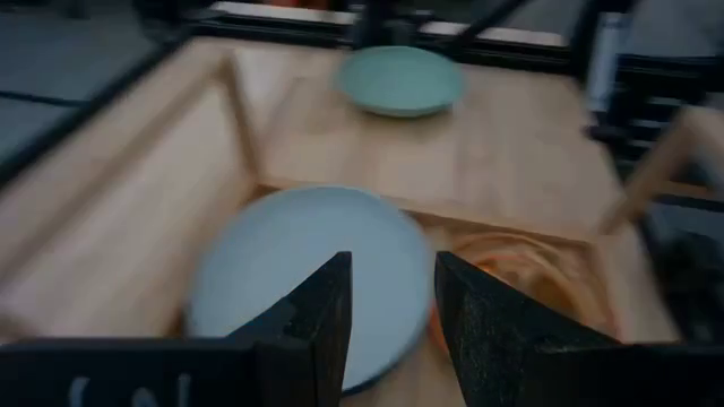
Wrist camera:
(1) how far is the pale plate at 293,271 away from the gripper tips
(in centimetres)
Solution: 24.8 centimeters.
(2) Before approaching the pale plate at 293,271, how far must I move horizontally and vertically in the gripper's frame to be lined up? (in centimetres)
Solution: 7.7 centimeters left and 11.8 centimeters down.
